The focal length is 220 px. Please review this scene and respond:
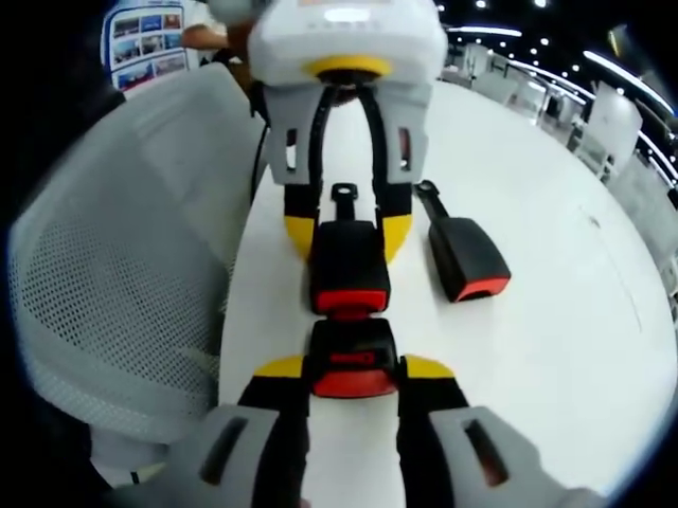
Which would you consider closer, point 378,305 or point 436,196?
point 378,305

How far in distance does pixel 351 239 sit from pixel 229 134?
0.23 meters

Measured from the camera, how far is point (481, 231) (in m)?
0.17

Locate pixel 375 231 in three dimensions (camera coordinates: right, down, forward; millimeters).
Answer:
(23, -21, 174)

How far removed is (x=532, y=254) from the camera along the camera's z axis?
0.621ft

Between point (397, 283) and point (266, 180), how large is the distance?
0.685ft

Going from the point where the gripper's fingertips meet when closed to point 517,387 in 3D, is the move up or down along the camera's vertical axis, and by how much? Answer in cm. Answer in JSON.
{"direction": "down", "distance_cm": 3.8}

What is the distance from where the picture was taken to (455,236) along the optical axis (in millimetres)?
166

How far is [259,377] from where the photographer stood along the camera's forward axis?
8.0cm

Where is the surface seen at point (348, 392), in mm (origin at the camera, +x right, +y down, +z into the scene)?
(1, 74, 109)

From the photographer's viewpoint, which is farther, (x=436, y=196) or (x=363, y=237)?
(x=436, y=196)

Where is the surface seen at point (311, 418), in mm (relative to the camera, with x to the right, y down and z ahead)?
(-22, 101, 113)

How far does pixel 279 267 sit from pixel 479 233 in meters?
0.17

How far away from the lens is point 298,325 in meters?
0.15

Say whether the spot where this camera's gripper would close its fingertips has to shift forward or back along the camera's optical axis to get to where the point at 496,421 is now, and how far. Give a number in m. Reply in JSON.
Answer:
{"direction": "back", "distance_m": 0.080}

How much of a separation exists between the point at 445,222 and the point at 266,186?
0.21 meters

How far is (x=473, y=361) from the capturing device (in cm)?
13.2

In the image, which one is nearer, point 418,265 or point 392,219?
point 392,219

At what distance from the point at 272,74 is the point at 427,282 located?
0.17 meters

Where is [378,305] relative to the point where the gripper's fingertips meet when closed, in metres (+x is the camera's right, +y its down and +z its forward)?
(0.017, -0.031, 0.019)

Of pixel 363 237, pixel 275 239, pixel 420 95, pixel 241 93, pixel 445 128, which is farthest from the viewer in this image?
pixel 445 128

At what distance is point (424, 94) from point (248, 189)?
0.810ft

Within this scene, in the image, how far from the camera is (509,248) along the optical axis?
19.5 cm

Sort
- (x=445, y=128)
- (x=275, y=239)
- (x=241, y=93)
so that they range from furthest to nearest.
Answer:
(x=445, y=128), (x=241, y=93), (x=275, y=239)

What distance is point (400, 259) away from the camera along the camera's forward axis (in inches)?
7.38

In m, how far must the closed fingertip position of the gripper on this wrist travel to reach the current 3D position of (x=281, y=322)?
0.06

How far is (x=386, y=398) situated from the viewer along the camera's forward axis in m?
0.12
